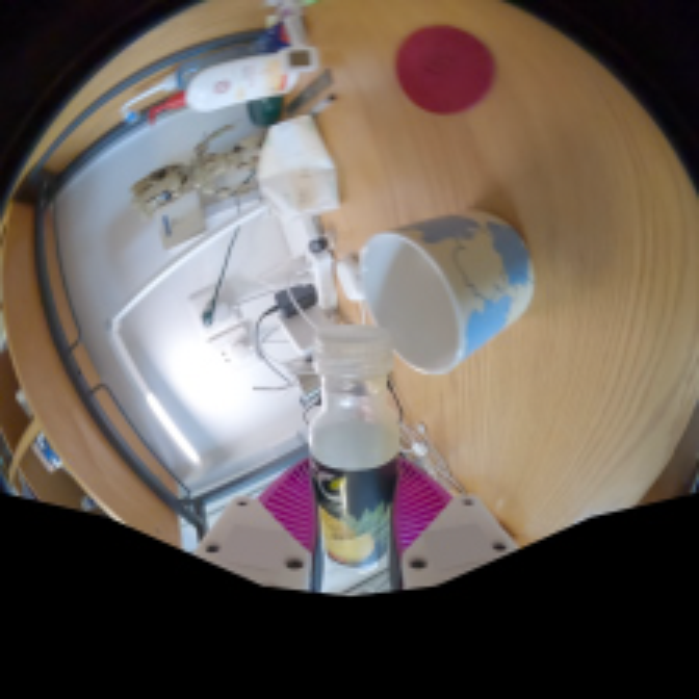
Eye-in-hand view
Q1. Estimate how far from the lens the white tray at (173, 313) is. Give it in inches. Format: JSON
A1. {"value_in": 16.9}

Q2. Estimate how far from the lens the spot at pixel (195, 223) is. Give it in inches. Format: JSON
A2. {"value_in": 14.2}

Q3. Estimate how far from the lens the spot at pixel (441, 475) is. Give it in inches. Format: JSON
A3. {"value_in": 15.0}

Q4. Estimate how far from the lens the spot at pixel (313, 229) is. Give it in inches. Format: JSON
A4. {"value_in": 14.4}

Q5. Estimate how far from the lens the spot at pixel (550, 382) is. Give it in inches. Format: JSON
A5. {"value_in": 6.1}

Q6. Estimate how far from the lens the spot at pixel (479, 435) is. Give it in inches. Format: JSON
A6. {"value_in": 10.5}

